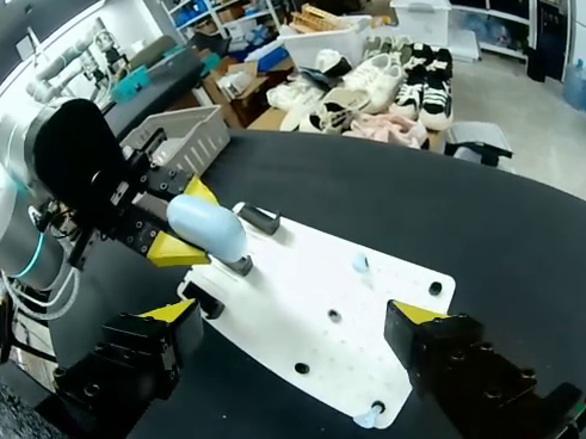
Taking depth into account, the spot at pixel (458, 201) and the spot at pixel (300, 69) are 40.9 inches apart.
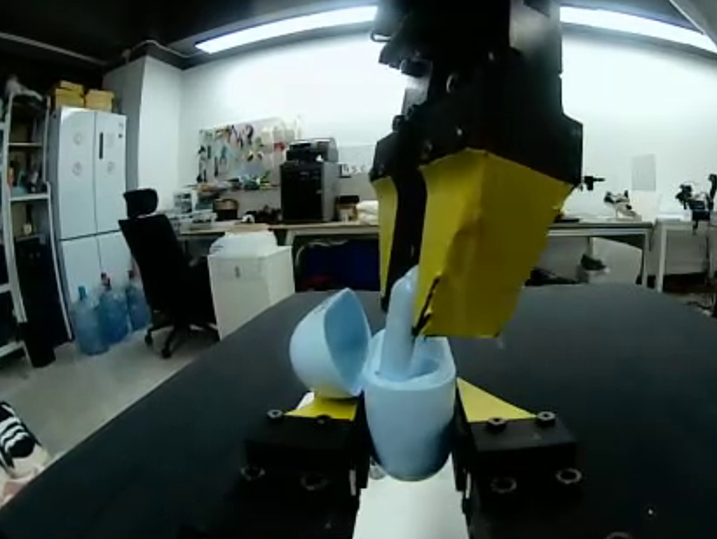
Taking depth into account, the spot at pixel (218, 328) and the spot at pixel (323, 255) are 39.7 inches apart.
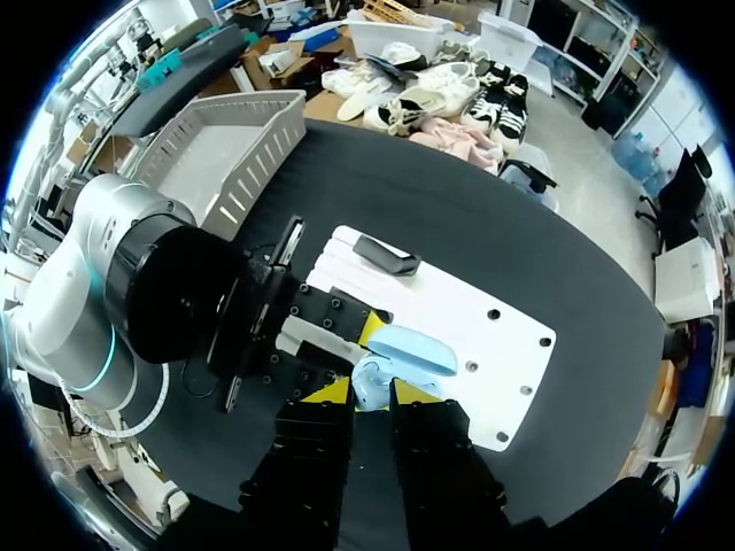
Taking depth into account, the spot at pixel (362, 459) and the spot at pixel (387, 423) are 2.3 inches apart.
